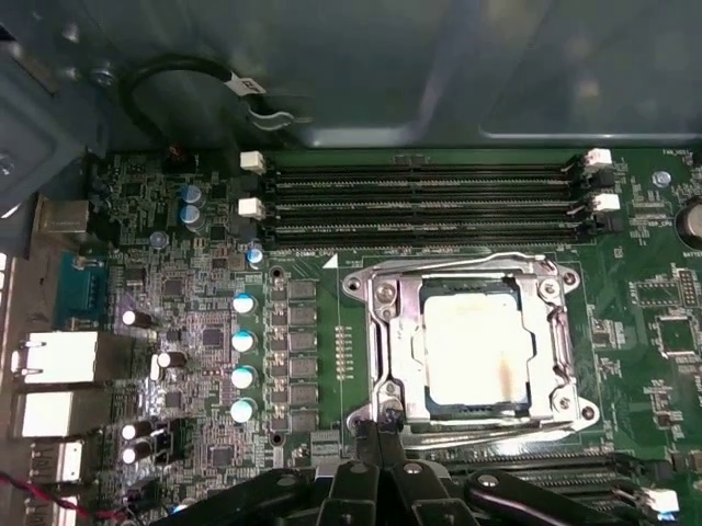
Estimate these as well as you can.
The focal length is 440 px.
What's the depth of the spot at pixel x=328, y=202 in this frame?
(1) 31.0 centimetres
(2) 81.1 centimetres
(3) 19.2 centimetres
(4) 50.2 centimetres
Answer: (3)
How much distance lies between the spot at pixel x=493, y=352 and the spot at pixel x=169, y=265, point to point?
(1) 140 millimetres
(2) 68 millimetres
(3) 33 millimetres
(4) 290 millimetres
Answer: (1)
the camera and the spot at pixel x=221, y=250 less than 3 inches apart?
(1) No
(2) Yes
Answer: (1)
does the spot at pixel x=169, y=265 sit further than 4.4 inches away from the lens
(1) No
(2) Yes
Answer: (2)
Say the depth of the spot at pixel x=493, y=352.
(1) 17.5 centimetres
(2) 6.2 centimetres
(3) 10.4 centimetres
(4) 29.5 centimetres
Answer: (1)
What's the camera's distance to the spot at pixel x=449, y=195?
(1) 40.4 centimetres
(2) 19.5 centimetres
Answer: (2)
